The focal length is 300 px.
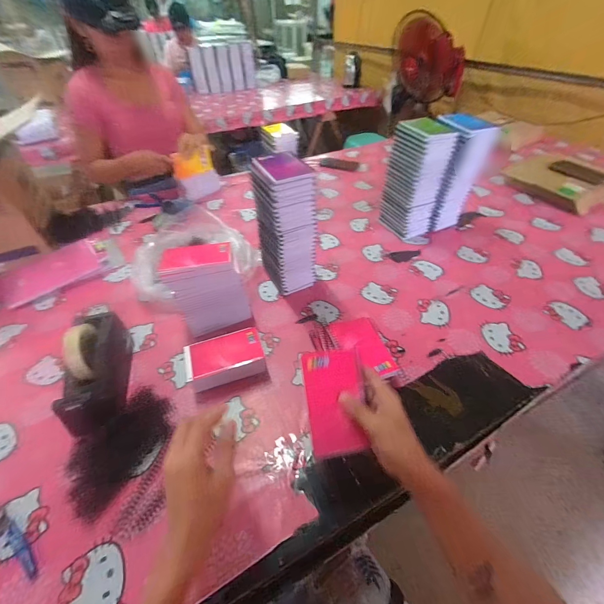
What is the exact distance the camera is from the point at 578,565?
1.116 m

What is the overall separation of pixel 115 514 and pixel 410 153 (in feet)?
3.107

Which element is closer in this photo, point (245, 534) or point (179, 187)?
point (245, 534)

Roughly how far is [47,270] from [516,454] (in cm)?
184.8

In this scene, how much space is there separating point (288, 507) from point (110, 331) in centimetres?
43.7

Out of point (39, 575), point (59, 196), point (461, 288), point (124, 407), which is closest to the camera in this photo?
point (39, 575)

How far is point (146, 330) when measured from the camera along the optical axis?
27.47 inches

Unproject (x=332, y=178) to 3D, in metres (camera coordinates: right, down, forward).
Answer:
(0.127, -0.517, 1.264)

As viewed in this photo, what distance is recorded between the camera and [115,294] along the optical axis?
79.4 cm

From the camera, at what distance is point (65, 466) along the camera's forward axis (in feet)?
1.574

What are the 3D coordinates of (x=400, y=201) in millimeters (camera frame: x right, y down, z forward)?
(282, -287, 864)

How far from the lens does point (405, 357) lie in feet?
2.046

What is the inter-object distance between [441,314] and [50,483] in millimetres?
791

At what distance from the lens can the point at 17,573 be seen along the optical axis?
400mm

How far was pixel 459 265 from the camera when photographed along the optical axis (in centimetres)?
82.6

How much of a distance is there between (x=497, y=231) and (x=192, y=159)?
105.7 cm

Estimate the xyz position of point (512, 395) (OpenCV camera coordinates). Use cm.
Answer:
(39.1, 17.4, 56.2)

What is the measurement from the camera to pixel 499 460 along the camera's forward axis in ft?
4.325

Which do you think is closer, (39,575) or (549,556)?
(39,575)

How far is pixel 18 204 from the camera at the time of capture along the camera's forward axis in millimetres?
822

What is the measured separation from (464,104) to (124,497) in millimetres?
2388

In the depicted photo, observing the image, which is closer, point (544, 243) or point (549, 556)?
point (544, 243)

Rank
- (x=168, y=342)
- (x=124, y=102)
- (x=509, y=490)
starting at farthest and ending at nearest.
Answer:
(x=509, y=490) > (x=124, y=102) > (x=168, y=342)
